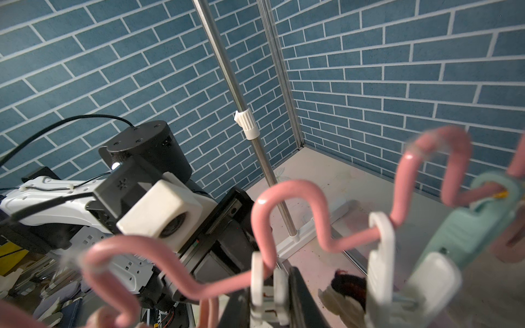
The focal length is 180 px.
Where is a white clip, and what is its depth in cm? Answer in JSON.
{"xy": [245, 119], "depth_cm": 33.6}
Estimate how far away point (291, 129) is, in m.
0.946
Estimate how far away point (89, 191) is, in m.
0.225
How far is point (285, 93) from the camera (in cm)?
84.4
